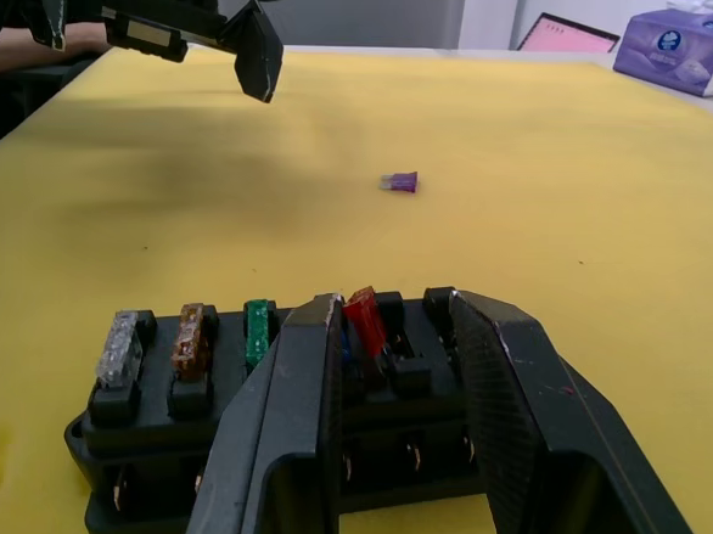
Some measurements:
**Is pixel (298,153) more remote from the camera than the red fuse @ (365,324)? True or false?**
true

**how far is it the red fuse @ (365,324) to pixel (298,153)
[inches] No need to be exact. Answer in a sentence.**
The straight-line distance between the red fuse @ (365,324) and pixel (298,153) is 7 inches.

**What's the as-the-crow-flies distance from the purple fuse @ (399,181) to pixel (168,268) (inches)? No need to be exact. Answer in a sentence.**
The 3D distance between the purple fuse @ (399,181) and pixel (168,268) comes to 5 inches.

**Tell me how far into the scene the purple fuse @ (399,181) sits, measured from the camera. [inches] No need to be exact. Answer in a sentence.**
The depth at the purple fuse @ (399,181) is 9 inches.

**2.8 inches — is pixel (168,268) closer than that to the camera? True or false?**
false

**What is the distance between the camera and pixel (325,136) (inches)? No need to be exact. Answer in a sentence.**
The range from the camera to pixel (325,136) is 11 inches.

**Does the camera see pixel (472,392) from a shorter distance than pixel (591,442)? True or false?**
false

